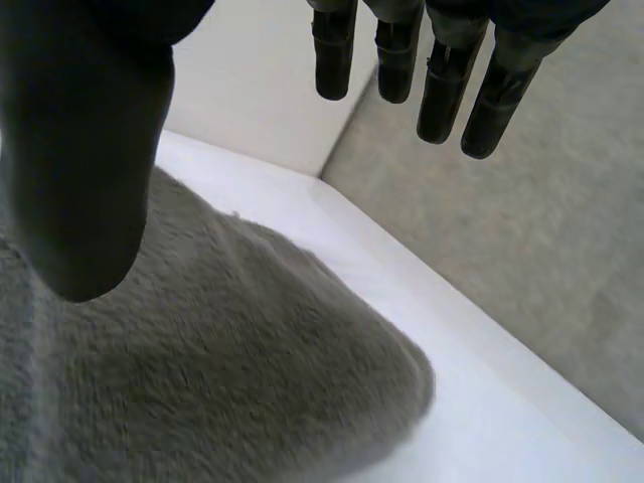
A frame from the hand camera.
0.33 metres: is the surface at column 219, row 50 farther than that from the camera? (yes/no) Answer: yes
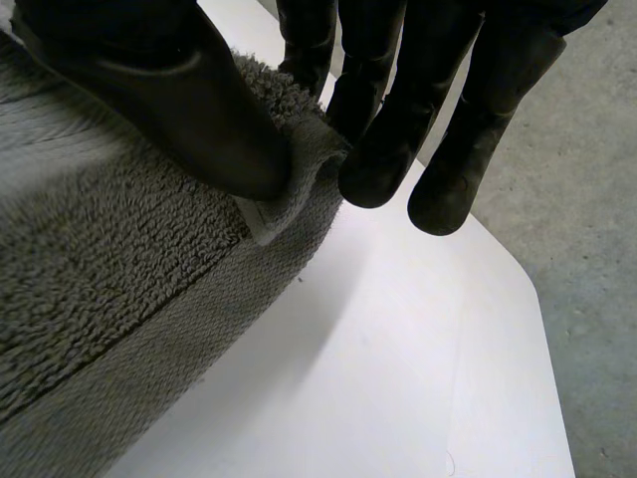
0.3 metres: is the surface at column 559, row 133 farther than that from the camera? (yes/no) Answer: yes
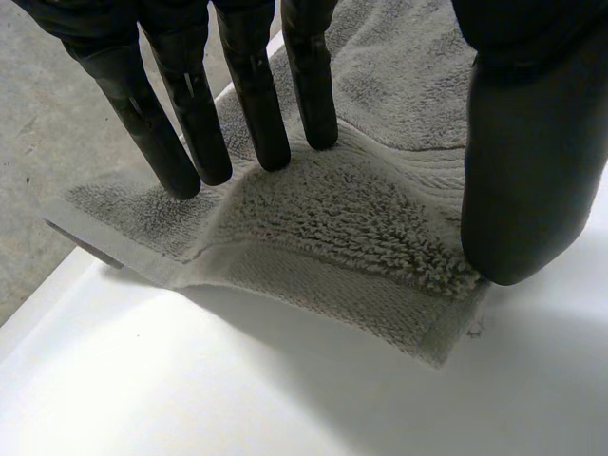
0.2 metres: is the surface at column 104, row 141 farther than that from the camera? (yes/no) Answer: yes
